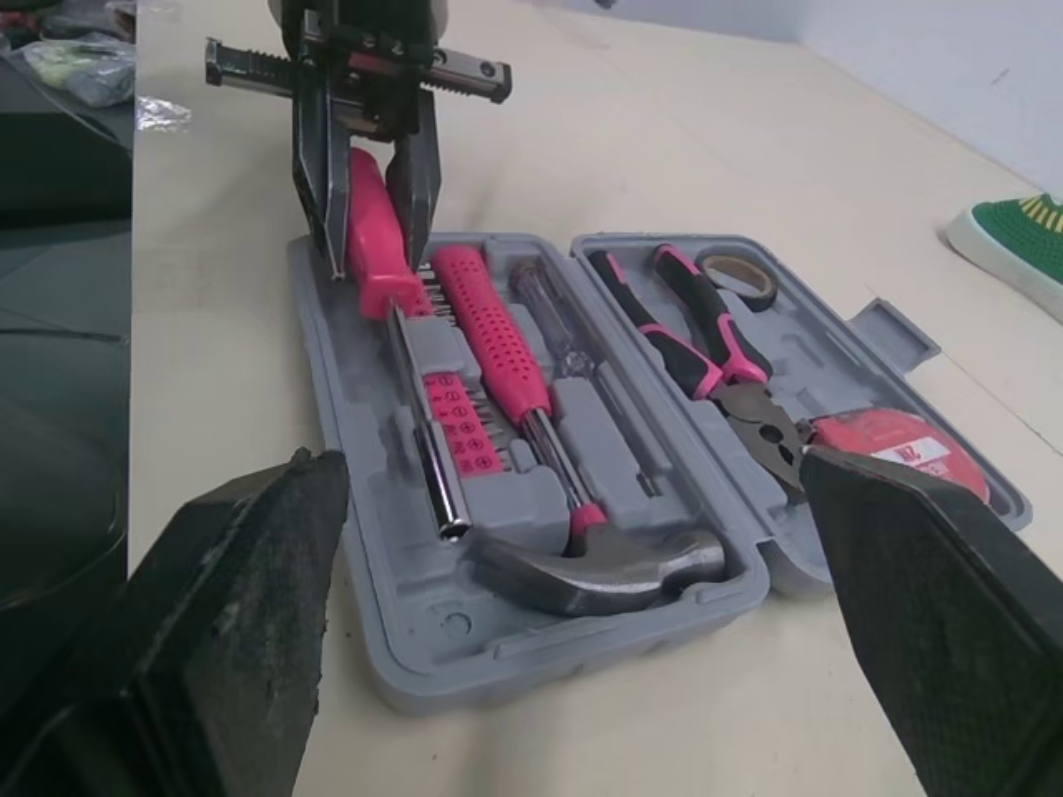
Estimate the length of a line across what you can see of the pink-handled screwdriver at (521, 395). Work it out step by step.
Physical size ≈ 1.8 cm
Edges: (500, 406), (545, 384)
Size in pixels = √((545 − 500)² + (406 − 384)²) = 50 px
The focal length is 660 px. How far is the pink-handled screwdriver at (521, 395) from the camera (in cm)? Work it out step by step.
Depth = focal length × physical size / size in pixels = 660 × 1.8 / 50 = 23.8 cm
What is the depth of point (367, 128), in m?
0.253
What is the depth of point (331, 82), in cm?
22.8
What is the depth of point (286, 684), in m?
0.071
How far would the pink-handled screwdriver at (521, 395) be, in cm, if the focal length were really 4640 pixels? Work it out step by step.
Depth = focal length × physical size / size in pixels = 4640 × 1.8 / 50 = 167.0 cm
